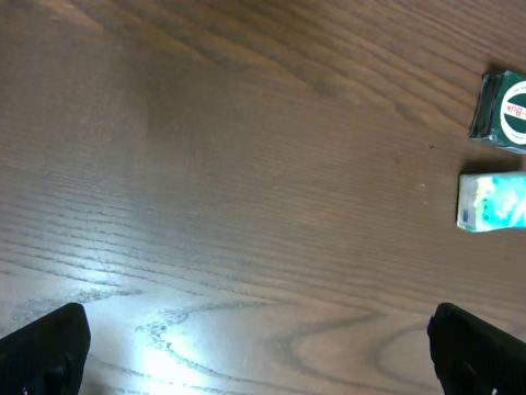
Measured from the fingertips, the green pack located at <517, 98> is 0.345 m away.
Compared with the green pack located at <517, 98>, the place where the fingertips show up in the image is lower.
